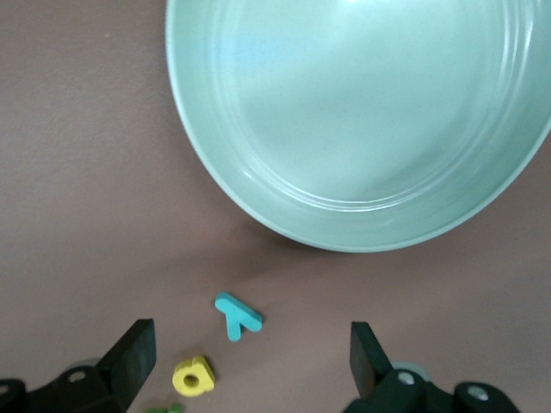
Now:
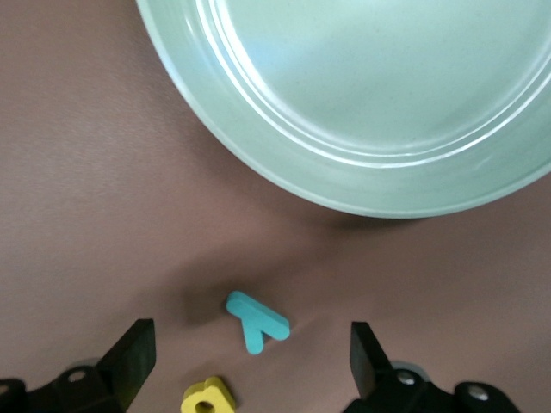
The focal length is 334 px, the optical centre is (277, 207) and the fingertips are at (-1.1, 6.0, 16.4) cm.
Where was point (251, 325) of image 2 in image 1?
[232, 318]
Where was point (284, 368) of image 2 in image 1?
[255, 353]
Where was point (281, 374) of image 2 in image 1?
[252, 357]
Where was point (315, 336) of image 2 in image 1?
[281, 330]
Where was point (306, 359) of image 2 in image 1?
[273, 347]
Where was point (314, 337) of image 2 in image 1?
[280, 331]
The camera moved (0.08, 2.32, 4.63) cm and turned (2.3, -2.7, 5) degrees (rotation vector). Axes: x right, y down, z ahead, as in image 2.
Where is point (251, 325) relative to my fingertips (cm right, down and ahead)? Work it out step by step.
Same point in image 1: (232, 318)
Lens distortion: small, but there's too little parallax to triangulate reliably
Depth by eye ≈ 16.5 cm
Right of the camera = (x − centre x) × depth / focal length = (251 − 277) × 16.5 / 334 = -1.3 cm
Down from the camera = (y − centre y) × depth / focal length = (325 − 207) × 16.5 / 334 = 5.8 cm
From the fingertips = (right, down, depth) − fingertips = (-1.3, 5.8, 16.5) − (-1.1, 6.0, 16.4) = (-0.2, -0.2, 0.1) cm
Would the fingertips close on that exact spot? yes
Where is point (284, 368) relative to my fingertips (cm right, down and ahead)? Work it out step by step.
Same point in image 1: (255, 353)
Lens distortion: small
Without the rotation = (255, 353) rotated by (-2.3, 2.7, -5) degrees = (284, 370)
Disparity in y = 370 − 368 = 2 px, too small to triangulate
Depth by eye ≈ 17.7 cm
Right of the camera = (x − centre x) × depth / focal length = (284 − 277) × 17.7 / 334 = 0.4 cm
Down from the camera = (y − centre y) × depth / focal length = (368 − 207) × 17.7 / 334 = 8.5 cm
From the fingertips = (right, down, depth) − fingertips = (0.4, 8.5, 17.7) − (-1.1, 6.0, 16.4) = (1.5, 2.5, 1.3) cm
Would the fingertips close on that exact spot? no
